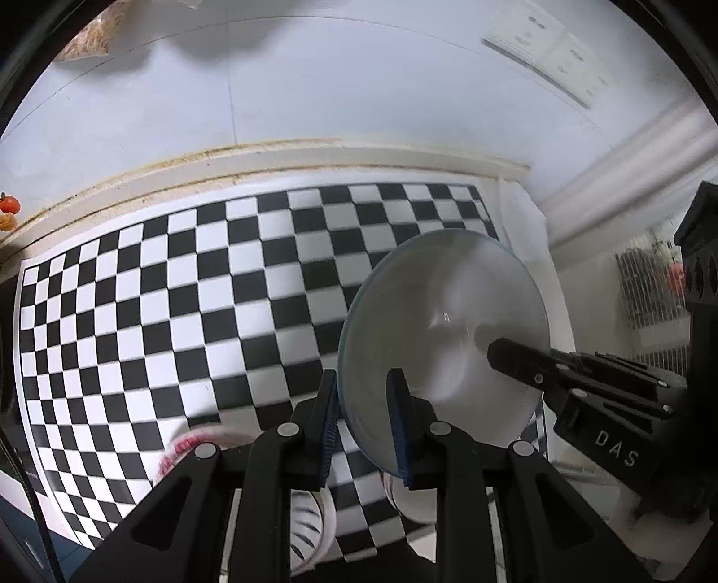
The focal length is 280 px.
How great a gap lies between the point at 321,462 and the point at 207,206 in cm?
36.0

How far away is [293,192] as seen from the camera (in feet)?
1.14

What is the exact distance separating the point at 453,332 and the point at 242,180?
0.34 m

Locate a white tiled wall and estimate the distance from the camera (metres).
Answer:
(314,89), 0.243 metres

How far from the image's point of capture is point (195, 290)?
28.4 centimetres

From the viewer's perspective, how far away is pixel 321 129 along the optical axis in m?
0.31

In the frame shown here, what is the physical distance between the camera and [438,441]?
0.228ft

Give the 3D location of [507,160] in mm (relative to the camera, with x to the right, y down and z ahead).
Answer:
(288, -283, 430)

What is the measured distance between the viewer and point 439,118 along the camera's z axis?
0.32m

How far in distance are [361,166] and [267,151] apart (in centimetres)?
14.7

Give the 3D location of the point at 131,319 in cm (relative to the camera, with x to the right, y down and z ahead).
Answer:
(-28.7, 1.9, 25.2)

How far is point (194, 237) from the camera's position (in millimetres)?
298

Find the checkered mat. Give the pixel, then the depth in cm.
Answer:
[180, 292], 27.8 cm

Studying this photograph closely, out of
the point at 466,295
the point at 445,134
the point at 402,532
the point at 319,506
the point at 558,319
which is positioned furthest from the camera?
the point at 558,319

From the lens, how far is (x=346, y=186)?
0.37 m

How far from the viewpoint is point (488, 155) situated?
41.4cm

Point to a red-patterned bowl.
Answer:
(180,453)

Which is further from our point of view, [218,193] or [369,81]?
[218,193]

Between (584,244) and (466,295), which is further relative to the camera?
(584,244)

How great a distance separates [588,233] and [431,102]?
1.364ft
